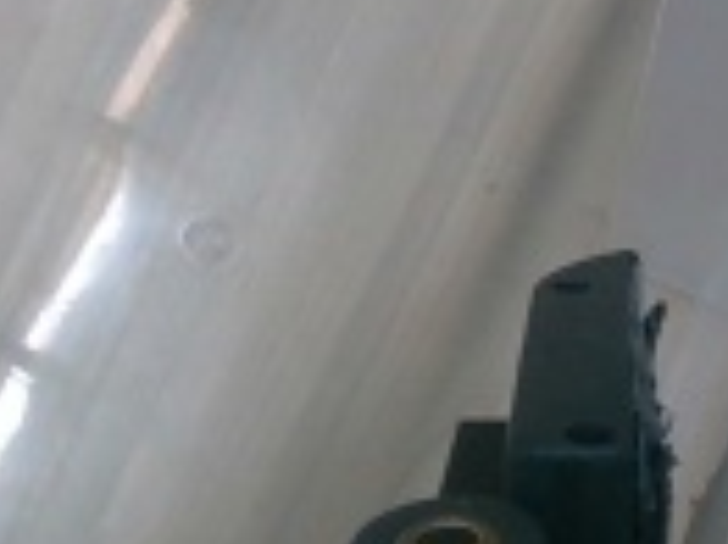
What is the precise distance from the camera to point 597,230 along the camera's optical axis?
176mm

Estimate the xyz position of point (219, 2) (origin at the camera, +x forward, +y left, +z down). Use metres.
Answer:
(0.191, 0.020, -0.039)

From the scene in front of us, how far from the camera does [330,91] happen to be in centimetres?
18.6

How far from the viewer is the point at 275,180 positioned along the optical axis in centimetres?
18.3

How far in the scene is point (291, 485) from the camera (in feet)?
0.565

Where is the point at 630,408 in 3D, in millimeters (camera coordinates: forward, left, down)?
(68, -15, 8)

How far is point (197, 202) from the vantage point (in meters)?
0.184

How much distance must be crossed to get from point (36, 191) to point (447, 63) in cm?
6.1

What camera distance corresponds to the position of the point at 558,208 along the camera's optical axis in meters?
0.177

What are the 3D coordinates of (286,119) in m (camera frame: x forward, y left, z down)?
(0.186, 0.010, -0.022)

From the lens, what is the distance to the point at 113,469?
0.176 meters

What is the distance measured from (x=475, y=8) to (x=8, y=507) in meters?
0.097

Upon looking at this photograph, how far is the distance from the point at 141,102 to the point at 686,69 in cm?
11.1

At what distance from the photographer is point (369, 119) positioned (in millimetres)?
184

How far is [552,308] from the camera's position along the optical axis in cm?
8.5
